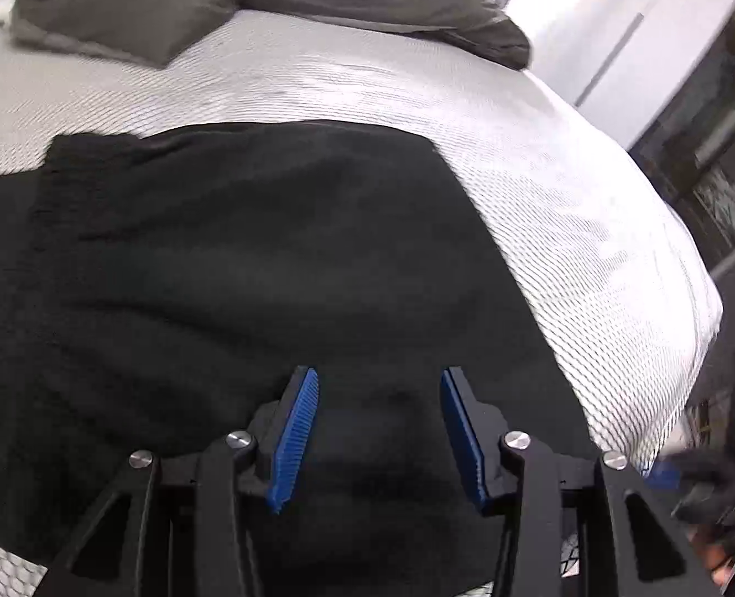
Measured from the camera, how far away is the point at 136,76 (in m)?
0.28

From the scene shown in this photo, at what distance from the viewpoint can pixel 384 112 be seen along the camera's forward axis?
1.308 ft

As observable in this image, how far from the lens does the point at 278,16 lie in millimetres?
526

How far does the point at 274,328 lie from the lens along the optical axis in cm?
14.6

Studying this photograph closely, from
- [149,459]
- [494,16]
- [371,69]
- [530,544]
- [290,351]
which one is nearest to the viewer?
[530,544]

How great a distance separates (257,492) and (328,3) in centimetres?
87.1

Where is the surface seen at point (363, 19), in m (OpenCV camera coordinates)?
(-0.017, -0.666, 0.614)

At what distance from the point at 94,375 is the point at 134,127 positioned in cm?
25.1

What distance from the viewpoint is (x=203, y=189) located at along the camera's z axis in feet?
0.58

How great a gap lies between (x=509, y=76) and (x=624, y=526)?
3.710 ft

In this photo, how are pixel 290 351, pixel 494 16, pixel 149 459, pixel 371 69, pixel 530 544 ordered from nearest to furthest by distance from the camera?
pixel 530 544, pixel 149 459, pixel 290 351, pixel 371 69, pixel 494 16

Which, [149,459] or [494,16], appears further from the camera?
[494,16]

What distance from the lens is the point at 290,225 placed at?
180 millimetres

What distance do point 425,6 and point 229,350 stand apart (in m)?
0.98

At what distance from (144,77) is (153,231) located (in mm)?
307

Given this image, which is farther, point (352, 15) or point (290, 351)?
point (352, 15)

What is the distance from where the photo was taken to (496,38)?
0.80 meters

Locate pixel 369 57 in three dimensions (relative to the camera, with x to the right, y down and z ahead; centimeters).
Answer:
(-0.1, -43.7, 51.1)

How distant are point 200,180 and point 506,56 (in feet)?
3.77

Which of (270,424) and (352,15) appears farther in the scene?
(352,15)

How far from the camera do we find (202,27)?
0.36 m

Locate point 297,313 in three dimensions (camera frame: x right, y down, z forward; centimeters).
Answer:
(-3.1, 0.7, 15.0)

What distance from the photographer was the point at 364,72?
465 millimetres
